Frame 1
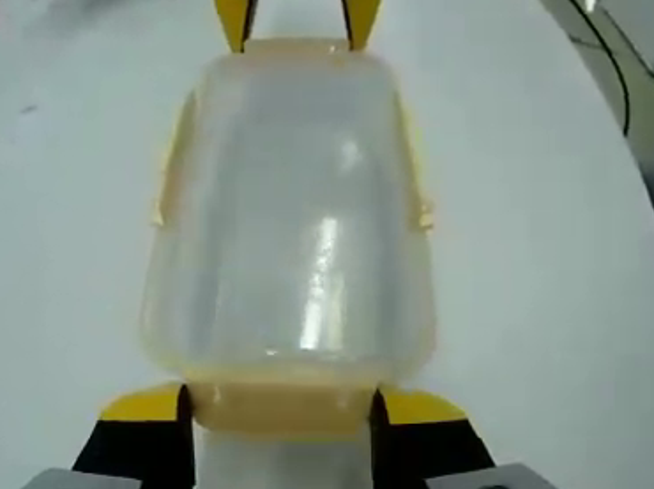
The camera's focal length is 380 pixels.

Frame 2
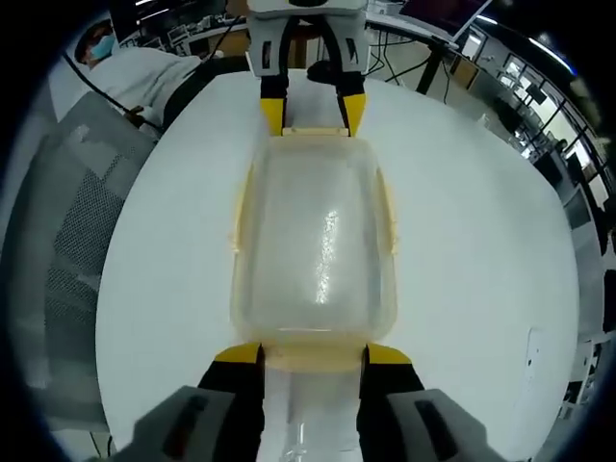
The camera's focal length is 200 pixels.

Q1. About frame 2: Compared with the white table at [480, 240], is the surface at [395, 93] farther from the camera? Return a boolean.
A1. true

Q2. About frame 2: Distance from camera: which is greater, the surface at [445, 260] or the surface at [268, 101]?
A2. the surface at [445, 260]

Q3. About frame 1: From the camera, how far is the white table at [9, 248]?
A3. ~214 mm

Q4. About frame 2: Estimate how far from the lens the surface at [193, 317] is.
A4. ~139 mm

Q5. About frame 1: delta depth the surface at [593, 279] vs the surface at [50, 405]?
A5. ~38 mm

